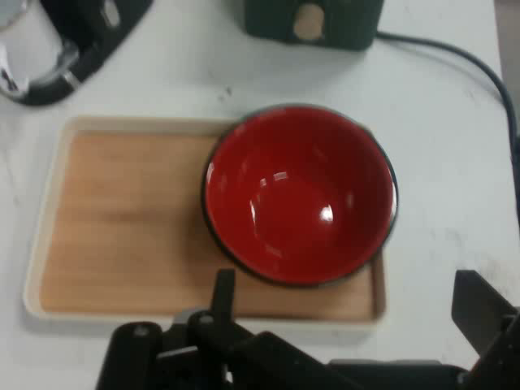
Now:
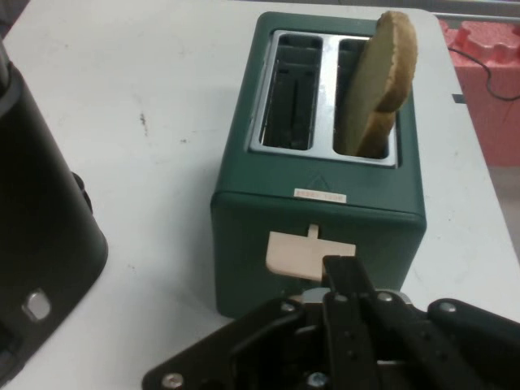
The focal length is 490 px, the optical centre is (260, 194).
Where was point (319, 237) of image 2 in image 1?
out of view
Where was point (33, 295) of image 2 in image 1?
[108, 3]
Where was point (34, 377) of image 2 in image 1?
[112, 72]
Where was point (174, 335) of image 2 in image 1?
[212, 48]
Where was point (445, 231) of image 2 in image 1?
out of view
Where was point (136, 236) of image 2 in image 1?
out of view
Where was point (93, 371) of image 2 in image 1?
[154, 69]
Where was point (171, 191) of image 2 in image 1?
out of view
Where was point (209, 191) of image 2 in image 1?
out of view
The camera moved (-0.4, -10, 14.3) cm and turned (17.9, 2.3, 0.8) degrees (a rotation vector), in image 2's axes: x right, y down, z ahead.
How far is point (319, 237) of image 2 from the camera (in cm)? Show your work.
Match in image 1: out of view, so can't triangulate
Estimated depth ≈ 29.1 cm
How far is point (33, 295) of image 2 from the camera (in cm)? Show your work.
Match in image 1: (108, 3)
Lens distortion: small
Without the rotation = (108, 3) rotated by (-17.9, -2.3, -0.8) degrees = (96, 166)
Shift in y = 166 − 295 = -129 px
Pixels from centre = 166 − 194 = -28 px
Depth = (focal length × move down − pixels from centre × move ahead) / shift = (490 × (-10) − (-28) × 14.3) / (-129) = (-4900 − (-400.4)) / (-129) = -4499.6 / (-129) = 34.9 cm
